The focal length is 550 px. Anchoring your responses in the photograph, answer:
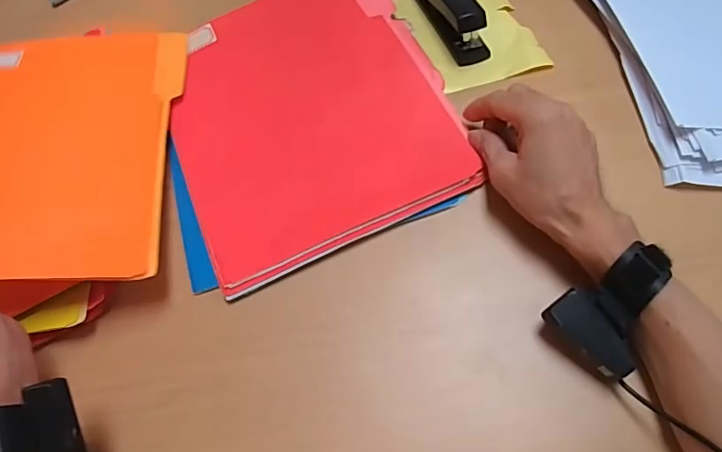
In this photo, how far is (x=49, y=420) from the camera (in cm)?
30.2

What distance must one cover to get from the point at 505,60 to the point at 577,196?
18.3 centimetres

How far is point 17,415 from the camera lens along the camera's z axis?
304 mm

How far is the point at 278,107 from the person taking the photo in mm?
469

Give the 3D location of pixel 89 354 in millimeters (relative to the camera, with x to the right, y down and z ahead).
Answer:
(-228, 104, 412)

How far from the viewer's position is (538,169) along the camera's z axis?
0.36 metres

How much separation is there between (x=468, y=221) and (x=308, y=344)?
0.497 feet

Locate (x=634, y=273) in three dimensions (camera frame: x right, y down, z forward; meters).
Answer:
(0.181, 0.028, 0.330)

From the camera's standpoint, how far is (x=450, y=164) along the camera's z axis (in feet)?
1.40

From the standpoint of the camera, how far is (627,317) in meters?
0.33

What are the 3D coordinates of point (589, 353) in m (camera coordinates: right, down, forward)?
(0.156, 0.084, 0.343)

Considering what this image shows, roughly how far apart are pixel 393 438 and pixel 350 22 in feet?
1.22

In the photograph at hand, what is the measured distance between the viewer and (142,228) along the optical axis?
1.315 ft

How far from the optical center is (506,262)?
1.298 ft

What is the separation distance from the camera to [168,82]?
0.49m

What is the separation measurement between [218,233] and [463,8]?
0.28 m

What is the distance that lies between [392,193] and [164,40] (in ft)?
0.99

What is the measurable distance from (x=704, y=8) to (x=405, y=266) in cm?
41.2
